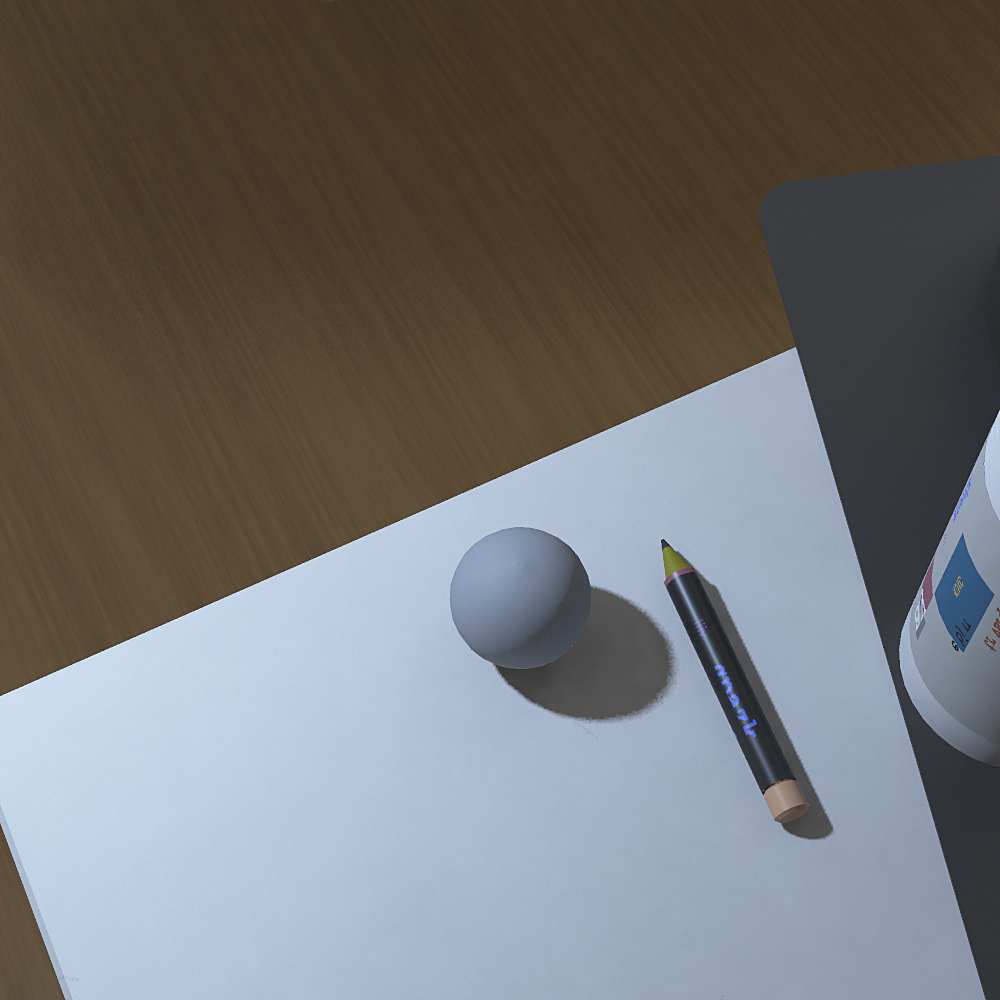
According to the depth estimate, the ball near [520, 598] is 45.4 centimetres from the camera.
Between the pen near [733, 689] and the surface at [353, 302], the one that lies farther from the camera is the surface at [353, 302].
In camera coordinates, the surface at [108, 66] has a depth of 162.0 centimetres.
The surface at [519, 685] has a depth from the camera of 48.3 centimetres.
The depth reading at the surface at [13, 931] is 120.4 centimetres.
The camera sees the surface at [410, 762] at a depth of 47.1 centimetres.
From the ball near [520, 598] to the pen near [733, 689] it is 6.7 centimetres.
